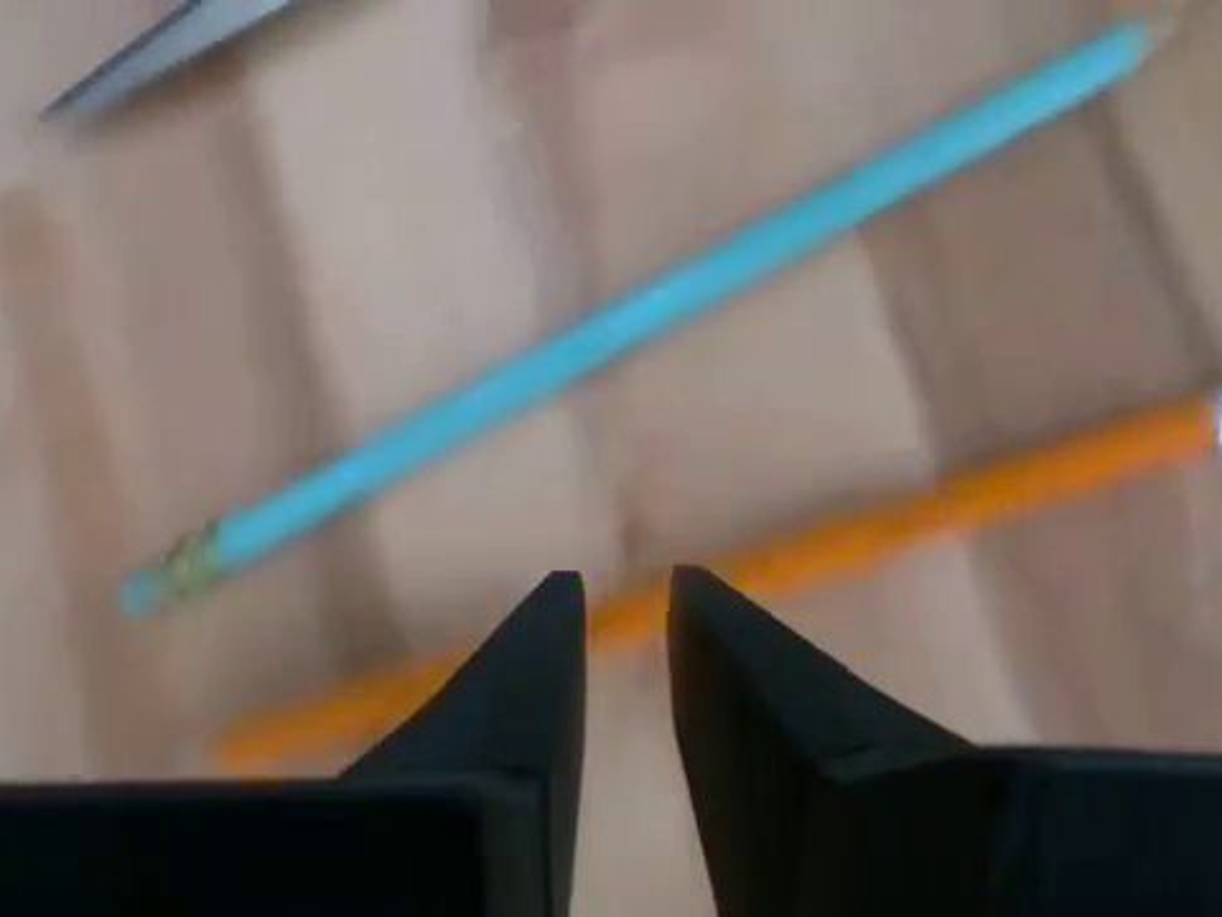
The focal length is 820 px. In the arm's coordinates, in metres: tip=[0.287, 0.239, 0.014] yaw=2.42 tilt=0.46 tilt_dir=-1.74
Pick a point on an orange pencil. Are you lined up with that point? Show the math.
Orange pencil: at (1157, 436)
Where the gripper would land: (643, 582)
Gap right in the picture ~ 0.072 m
Gap up in the picture ~ 0.022 m
Picture right, in the arm's axes = (cos(yaw), sin(yaw)) = (cos(2.42), sin(2.42)) = (-0.751, 0.661)
Picture up, in the arm's axes = (-sin(yaw), cos(yaw)) = (-0.661, -0.751)
Move = gap right * picture right + gap up * picture up = 0.072 * (-0.751, 0.661) + 0.022 * (-0.661, -0.751) = (-0.069, 0.031) m
Target = tip + move = (0.287, 0.239) + (-0.069, 0.031) = (0.218, 0.270) m
Length of the move = sqrt((-0.069)**2 + 0.031**2) = 0.076 m
Lined up (within 0.02 m)? 0.076 >= 0.02, so no
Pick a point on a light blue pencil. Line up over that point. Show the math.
Light blue pencil: at (1090, 67)
Where the gripper would land: (643, 582)
Gap right in the picture ~ 0.064 m
Gap up in the picture ~ 0.076 m
Picture right, in the arm's axes = (cos(yaw), sin(yaw)) = (cos(2.42), sin(2.42)) = (-0.751, 0.661)
Picture up, in the arm's axes = (-sin(yaw), cos(yaw)) = (-0.661, -0.751)
Move = gap right * picture right + gap up * picture up = 0.064 * (-0.751, 0.661) + 0.076 * (-0.661, -0.751) = (-0.098, -0.015) m
Target = tip + move = (0.287, 0.239) + (-0.098, -0.015) = (0.189, 0.224) m
Length of the move = sqrt((-0.098)**2 + (-0.015)**2) = 0.099 m
Lined up to begin with (within 0.02 m)? 0.099 >= 0.02, so no
